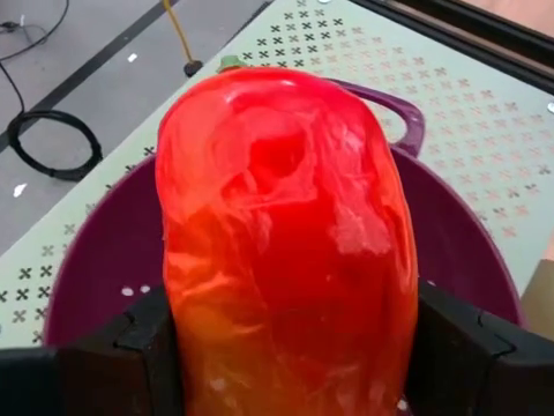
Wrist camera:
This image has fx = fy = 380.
**Question:** Depth to the orange-red fruit at (286, 232), please. Use a full sentence.
**Answer:** In camera coordinates, the orange-red fruit at (286, 232) has a depth of 65 millimeters.

**Question:** Depth to the bowl at (465, 247), please. Use a full sentence.
**Answer:** In camera coordinates, the bowl at (465, 247) has a depth of 137 millimeters.

**Question:** Depth to the spot at pixel (114, 117), please. Use a full sentence.
**Answer:** In camera coordinates, the spot at pixel (114, 117) has a depth of 1471 millimeters.

